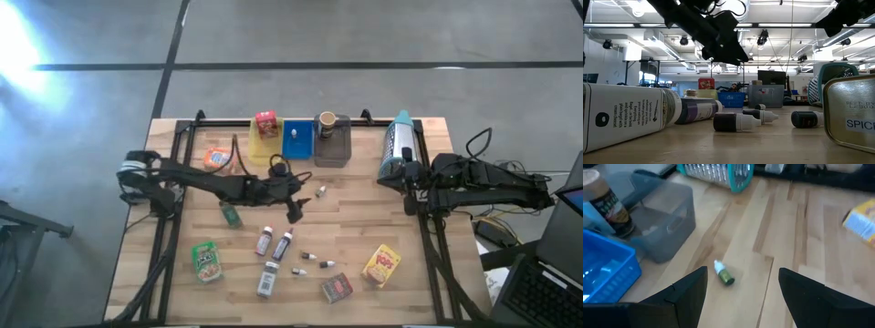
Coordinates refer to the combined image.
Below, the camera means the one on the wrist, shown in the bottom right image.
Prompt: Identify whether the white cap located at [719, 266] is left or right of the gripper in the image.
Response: left

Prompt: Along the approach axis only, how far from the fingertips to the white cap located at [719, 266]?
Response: 12.2 centimetres

